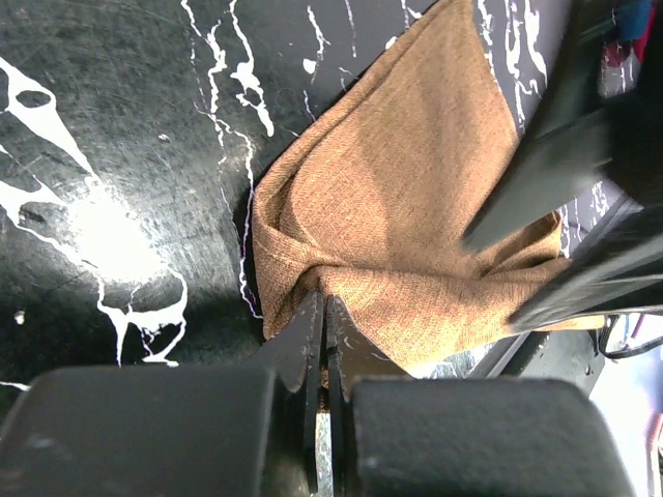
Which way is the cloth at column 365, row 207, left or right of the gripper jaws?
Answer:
Right
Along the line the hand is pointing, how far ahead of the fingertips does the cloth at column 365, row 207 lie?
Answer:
5.4 cm
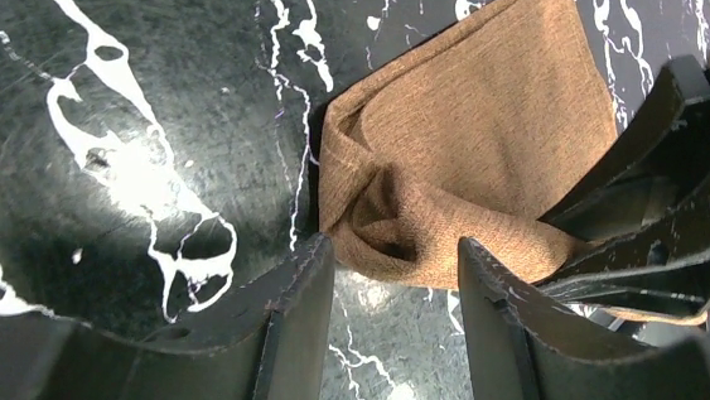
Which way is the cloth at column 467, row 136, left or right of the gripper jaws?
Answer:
Right
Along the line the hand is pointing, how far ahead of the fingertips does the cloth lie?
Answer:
8.5 cm
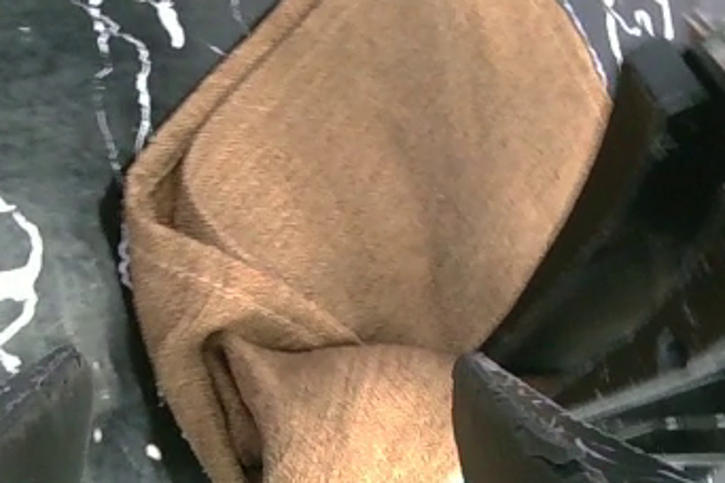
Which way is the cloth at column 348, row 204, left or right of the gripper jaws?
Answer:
Right
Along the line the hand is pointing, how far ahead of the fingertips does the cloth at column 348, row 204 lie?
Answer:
8.8 cm
